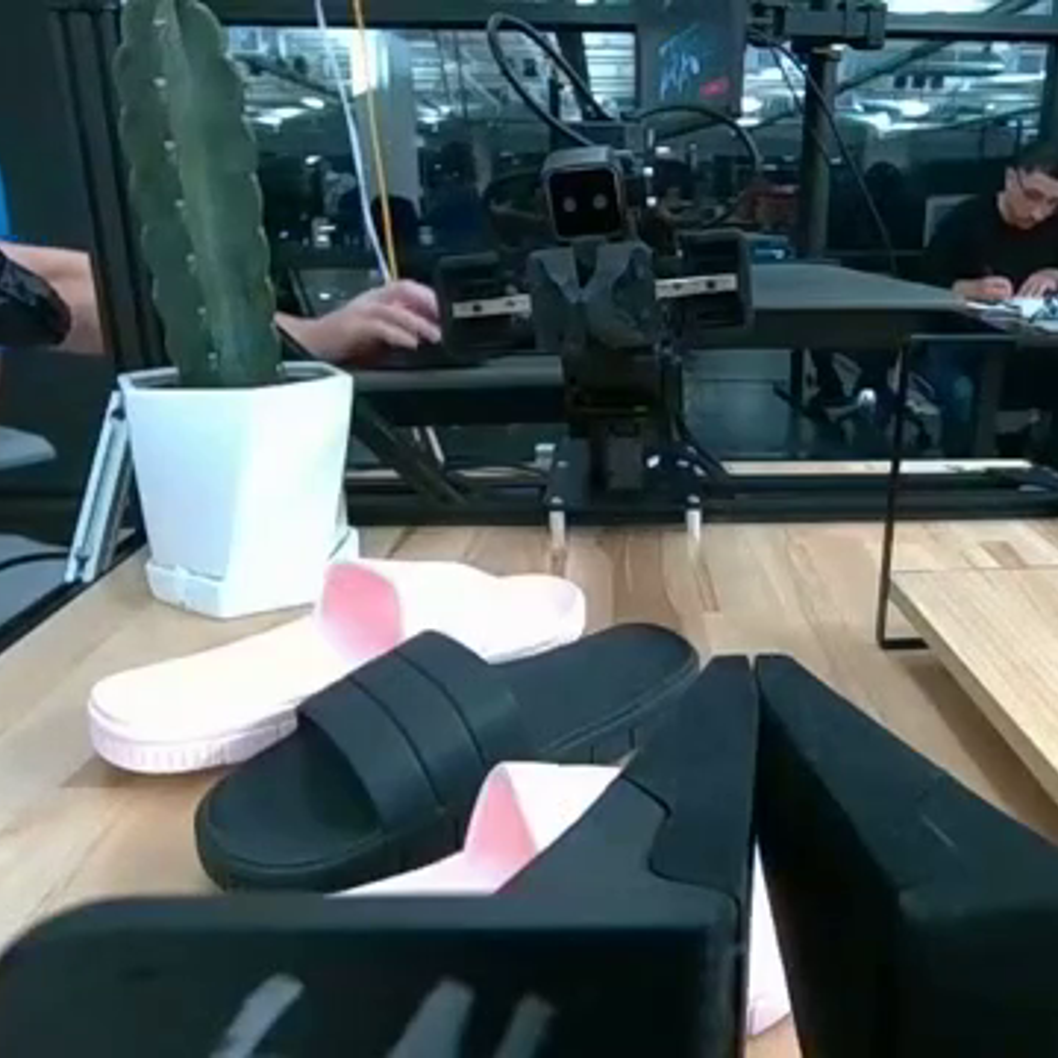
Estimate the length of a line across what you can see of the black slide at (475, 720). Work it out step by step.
True size ≈ 22.8 cm
Edge pixels: (207, 871), (643, 627)
Apparent size = √((643 − 207)² + (871 − 627)²) = 500 px
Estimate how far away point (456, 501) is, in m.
0.760
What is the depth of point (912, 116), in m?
3.697
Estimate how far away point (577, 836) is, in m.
0.065
